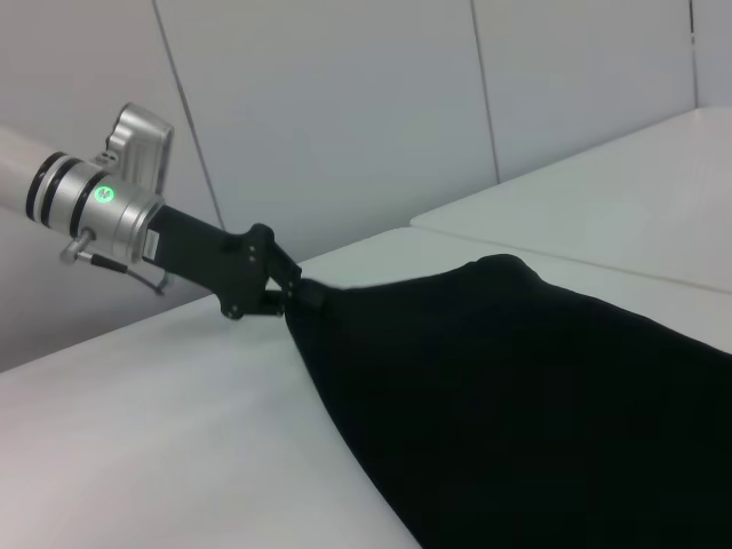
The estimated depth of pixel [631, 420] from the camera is 38.7cm.
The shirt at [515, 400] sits 43.0cm from the camera.
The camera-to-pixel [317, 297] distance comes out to 60.6cm.
